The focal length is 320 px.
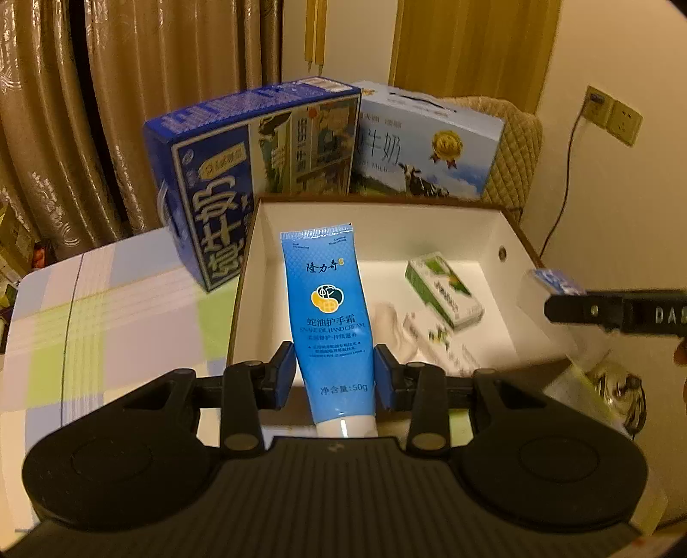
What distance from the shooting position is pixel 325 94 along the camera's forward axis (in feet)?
1.200

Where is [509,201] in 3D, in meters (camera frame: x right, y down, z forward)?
(0.489, -0.201, 0.790)

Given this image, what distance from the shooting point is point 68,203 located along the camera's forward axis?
3.548ft

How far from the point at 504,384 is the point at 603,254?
2.809 feet

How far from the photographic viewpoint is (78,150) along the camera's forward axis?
0.920 metres

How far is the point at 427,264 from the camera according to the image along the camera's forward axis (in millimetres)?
439

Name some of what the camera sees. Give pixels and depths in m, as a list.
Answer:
- open white box (494,223): 0.430 m
- dark blue milk carton (253,172): 0.359 m
- blue hand cream tube (329,318): 0.165 m
- light blue milk carton (430,146): 0.440 m
- checked tablecloth (107,322): 0.365 m

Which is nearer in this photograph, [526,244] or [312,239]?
[312,239]

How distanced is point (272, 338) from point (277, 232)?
0.142 meters

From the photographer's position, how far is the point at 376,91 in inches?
18.59

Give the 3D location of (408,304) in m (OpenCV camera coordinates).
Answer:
(0.099, 0.044, 0.428)

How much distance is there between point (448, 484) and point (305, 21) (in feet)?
3.237

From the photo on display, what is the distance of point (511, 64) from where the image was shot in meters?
0.565

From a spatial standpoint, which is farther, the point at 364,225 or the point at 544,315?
the point at 364,225

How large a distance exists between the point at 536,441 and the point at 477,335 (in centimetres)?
37.9

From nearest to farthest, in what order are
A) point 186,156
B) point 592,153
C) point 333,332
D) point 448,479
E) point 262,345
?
point 448,479 < point 333,332 < point 186,156 < point 262,345 < point 592,153

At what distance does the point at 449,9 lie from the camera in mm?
428

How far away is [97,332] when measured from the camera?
35.1 centimetres
